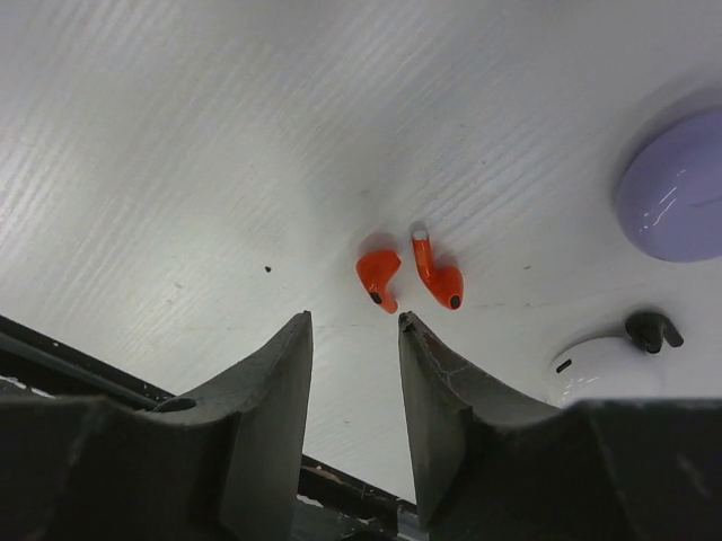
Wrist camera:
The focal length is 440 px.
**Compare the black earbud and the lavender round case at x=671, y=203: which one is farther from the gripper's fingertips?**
The black earbud.

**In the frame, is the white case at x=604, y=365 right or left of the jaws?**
Right.

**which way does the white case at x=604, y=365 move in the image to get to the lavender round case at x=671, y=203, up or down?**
Up.

